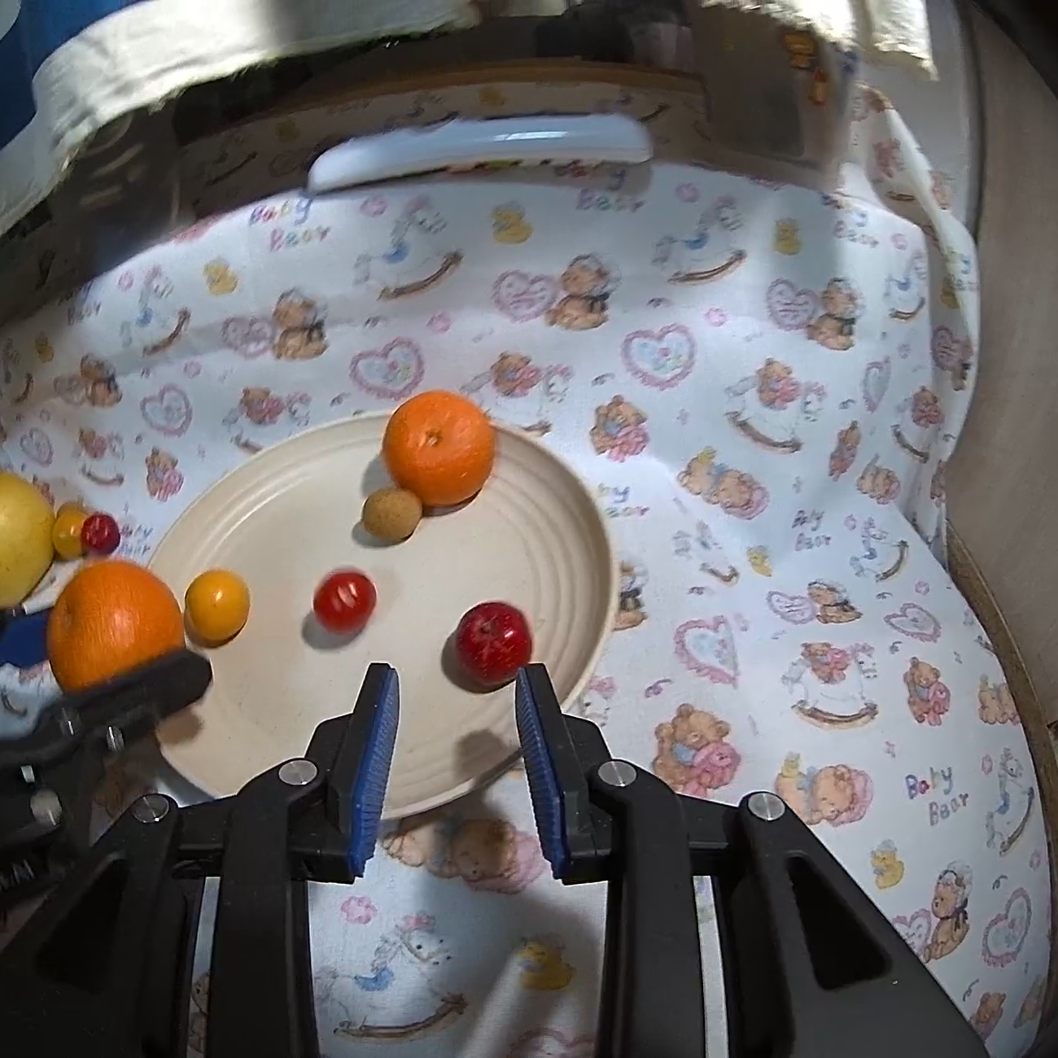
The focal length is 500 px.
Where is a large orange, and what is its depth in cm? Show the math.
Position in the image: (437, 449)
Opposite edges: (393, 413), (486, 480)
Apparent size = √((486 - 393)² + (480 - 413)²) = 115 px
Physical size ≈ 5.0 cm
Distance = focal length · physical size / apparent size = 500 · 5.0 / 115 = 21.7 cm
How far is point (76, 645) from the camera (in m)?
0.11
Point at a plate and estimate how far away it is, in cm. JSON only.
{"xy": [531, 545], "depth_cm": 20.2}
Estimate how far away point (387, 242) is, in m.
0.18
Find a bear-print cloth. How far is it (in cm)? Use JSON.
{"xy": [758, 402], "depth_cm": 20.2}
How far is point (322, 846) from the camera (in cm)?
6.5
